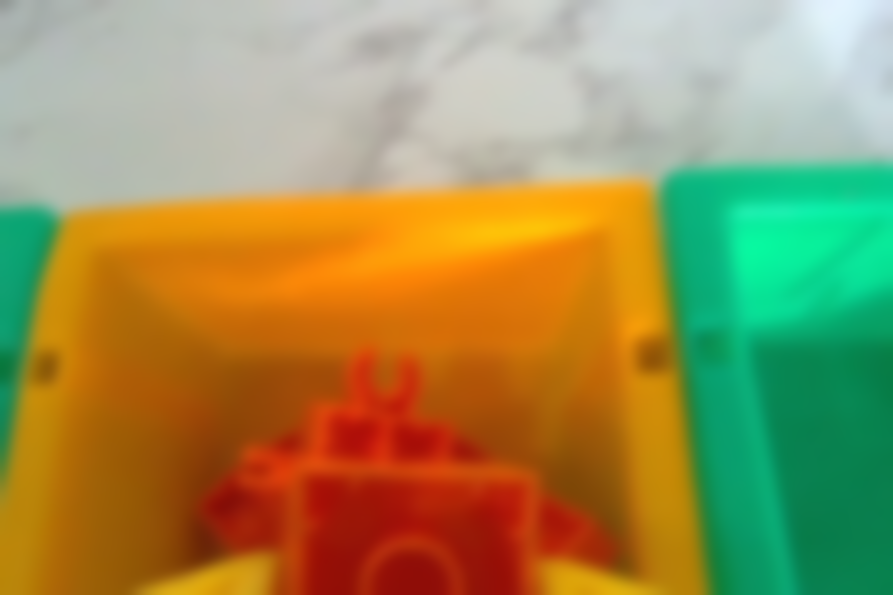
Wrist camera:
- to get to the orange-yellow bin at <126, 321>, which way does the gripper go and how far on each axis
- 6.0 cm to the left, 1.9 cm up, 5.6 cm forward
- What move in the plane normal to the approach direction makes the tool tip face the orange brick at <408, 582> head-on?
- 0.0 cm to the right, 0.5 cm up
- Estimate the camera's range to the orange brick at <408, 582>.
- 8.8 cm
